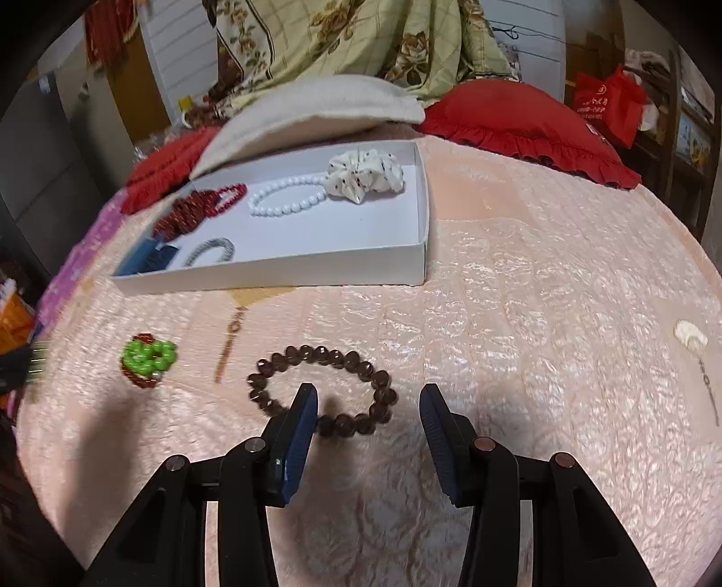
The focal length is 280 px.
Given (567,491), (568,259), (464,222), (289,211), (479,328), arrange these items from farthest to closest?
(289,211) → (464,222) → (568,259) → (479,328) → (567,491)

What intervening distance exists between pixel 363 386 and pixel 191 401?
112mm

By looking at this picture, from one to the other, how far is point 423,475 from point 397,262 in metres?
0.12

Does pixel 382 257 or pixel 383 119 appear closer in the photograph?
pixel 382 257

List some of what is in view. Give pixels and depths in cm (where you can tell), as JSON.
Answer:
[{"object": "cream scrunchie", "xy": [366, 174], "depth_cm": 21.6}, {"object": "brown bead bracelet", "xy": [296, 352]}, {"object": "white bead bracelet", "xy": [284, 197]}, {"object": "white tray", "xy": [271, 273], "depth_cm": 18.4}]

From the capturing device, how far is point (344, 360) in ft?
0.49

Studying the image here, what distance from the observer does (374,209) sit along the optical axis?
0.780 ft

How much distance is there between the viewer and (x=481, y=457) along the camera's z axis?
0.229 ft

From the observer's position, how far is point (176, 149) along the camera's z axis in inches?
15.60

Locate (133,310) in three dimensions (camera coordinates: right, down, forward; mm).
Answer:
(-240, -11, 218)

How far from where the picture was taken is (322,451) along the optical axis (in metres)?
0.12

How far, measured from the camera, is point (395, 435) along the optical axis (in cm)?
12.5

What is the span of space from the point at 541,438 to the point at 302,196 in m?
0.30

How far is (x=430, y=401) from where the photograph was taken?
103 mm

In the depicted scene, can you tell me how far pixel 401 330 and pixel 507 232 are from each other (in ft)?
0.43

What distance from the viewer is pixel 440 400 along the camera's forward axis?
0.10 meters

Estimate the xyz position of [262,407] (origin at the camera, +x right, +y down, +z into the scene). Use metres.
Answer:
(-0.055, 0.048, 0.141)

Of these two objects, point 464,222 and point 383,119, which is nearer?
point 464,222
